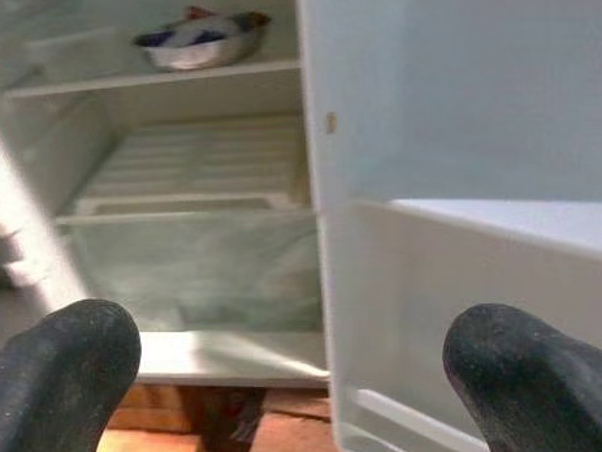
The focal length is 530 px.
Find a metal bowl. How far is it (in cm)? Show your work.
Position in the image: (200, 38)
Opposite edges: (143, 53), (265, 36)
Size in pixels = sqrt((265 - 143)^2 + (53 - 36)^2) = 123 px
Physical size ≈ 13.4 cm
Distance from the camera = focal length * physical size / size in pixels = 530 * 13.4 / 123 = 57.7 cm
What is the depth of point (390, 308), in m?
0.470
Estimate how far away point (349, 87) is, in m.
0.354
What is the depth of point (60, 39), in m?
0.596
